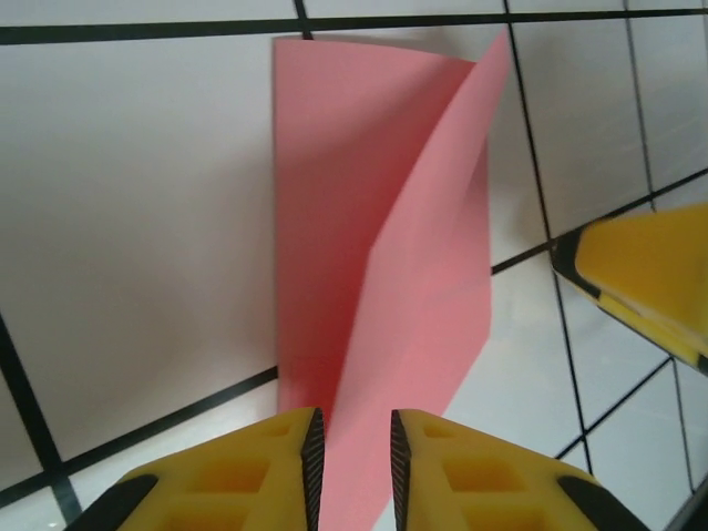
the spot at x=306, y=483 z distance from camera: 0.081 metres
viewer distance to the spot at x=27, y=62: 0.100 metres
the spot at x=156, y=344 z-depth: 0.115 metres
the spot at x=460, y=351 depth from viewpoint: 0.173 metres
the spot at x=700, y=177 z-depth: 0.286 metres
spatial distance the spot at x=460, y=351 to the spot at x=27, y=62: 0.160 metres
